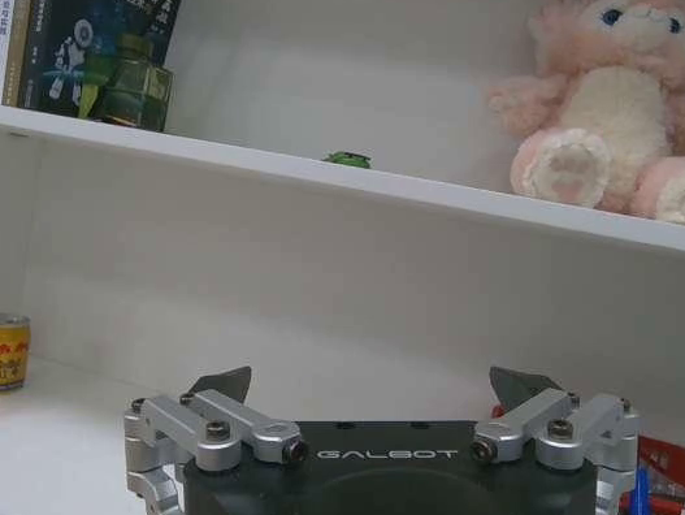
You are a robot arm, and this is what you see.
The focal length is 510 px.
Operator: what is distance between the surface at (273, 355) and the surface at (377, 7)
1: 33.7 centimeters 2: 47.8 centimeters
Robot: 2
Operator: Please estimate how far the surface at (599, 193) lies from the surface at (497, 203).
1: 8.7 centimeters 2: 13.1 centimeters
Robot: 1
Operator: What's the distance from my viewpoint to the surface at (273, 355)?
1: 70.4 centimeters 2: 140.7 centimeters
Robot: 1
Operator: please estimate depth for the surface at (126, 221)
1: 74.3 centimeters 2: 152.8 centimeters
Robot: 1
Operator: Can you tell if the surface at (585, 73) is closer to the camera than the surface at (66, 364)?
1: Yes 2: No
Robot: 1
